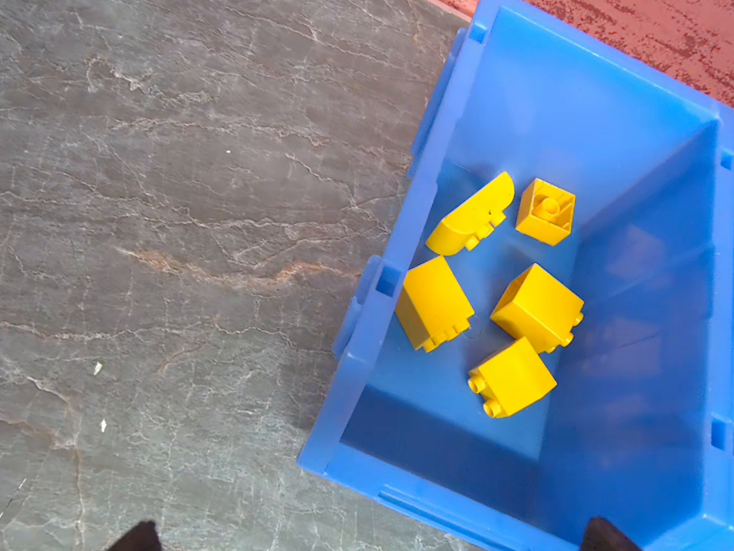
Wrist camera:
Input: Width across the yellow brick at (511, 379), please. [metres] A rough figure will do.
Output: 0.04 metres
